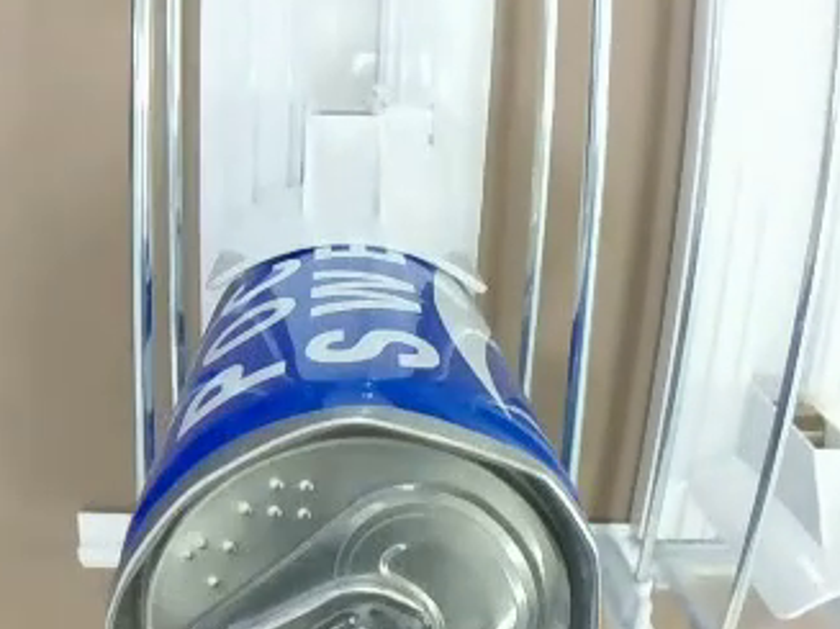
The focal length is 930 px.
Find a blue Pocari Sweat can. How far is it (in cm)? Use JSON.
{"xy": [353, 602], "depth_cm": 8.9}
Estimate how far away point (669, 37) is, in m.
0.195
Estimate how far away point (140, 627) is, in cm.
9.0
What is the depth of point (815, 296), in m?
0.216
